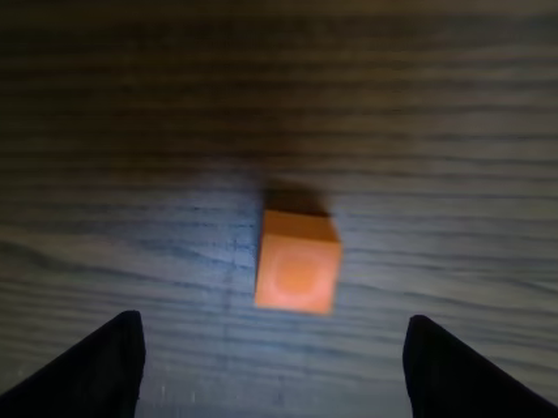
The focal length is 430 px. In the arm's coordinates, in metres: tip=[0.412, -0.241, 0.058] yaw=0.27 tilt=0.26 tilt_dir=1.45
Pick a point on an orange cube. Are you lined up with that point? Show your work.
Orange cube: pixel (299, 259)
Where the gripper would land: (265, 270)
Error right in the picture: about 0.010 m
Error up in the picture: about 0.003 m
Picture right, in the arm's axes = (cos(yaw), sin(yaw)) = (cos(0.27), sin(0.27)) = (0.964, 0.267)
Picture up, in the arm's axes = (-sin(yaw), cos(yaw)) = (-0.267, 0.964)
Move = error right * picture right + error up * picture up = 0.010 * (0.964, 0.267) + 0.003 * (-0.267, 0.964) = (0.009, 0.006) m
New position = tip + move = (0.412, -0.241) + (0.009, 0.006) = (0.421, -0.235) m
Length of the move = sqrt(0.009^2 + 0.006^2) = 0.011 m
Lined up (within 0.02 m)? 0.011 < 0.02, so yes
